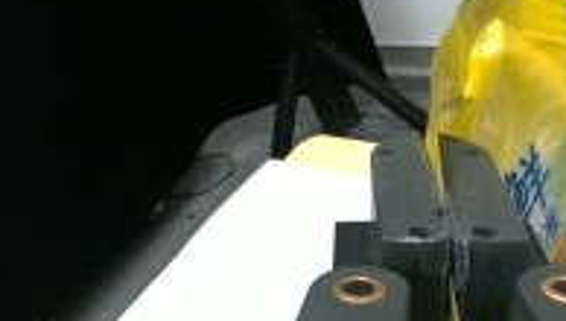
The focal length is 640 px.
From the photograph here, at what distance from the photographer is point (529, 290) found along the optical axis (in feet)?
0.219

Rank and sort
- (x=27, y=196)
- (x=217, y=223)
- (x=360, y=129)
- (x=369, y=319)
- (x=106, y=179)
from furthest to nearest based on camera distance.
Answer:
(x=360, y=129)
(x=106, y=179)
(x=27, y=196)
(x=217, y=223)
(x=369, y=319)

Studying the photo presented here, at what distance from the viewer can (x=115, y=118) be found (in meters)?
1.534

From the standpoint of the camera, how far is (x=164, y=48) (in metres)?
1.575

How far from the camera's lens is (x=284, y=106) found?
5.207 ft

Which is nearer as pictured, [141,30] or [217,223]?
[217,223]

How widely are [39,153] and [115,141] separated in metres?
0.178

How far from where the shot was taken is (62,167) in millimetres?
1473

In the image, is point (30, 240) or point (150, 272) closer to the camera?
point (30, 240)

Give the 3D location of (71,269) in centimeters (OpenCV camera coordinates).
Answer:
(-48.2, 25.3, 155.4)

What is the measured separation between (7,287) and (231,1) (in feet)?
2.780

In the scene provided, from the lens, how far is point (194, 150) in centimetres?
173.0

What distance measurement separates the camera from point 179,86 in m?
1.633

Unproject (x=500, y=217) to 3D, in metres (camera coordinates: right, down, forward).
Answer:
(0.029, 0.008, 0.081)

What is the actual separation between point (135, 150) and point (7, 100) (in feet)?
1.080

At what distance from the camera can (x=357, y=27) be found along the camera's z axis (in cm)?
152.8

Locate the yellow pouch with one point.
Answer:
[512,109]

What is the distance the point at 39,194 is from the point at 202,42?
527mm
